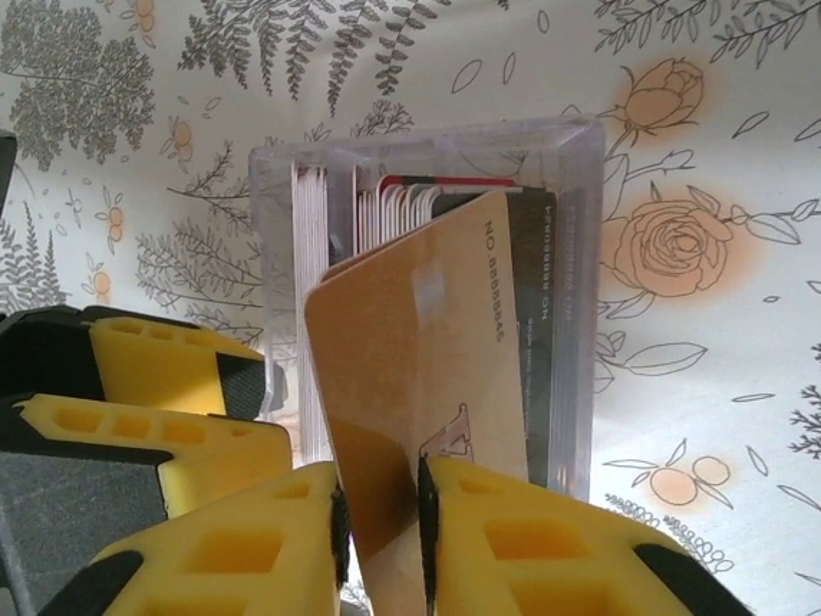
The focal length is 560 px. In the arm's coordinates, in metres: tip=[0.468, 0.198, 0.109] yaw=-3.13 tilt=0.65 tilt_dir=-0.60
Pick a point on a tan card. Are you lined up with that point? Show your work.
Tan card: at (416, 358)
Spot straight below the gripper: (384, 484)
Gap right in the picture ≈ 0.002 m
Gap up in the picture ≈ 0.020 m
Picture right, in the arm's axes = (cos(yaw), sin(yaw)) = (cos(-3.13), sin(-3.13)) = (-1.000, -0.012)
Picture up, in the arm's axes = (-sin(yaw), cos(yaw)) = (0.012, -1.000)
Move = gap right · picture right + gap up · picture up = 0.002 · (-1.000, -0.012) + 0.020 · (0.012, -1.000) = (-0.002, -0.020) m
Target = tip + move = (0.468, 0.198) + (-0.002, -0.020) = (0.466, 0.178) m
Distance to move = √((-0.002)² + (-0.020)²) = 0.02010 m
Lined up (within 0.02 m)? 0.02010 ≥ 0.02, so no
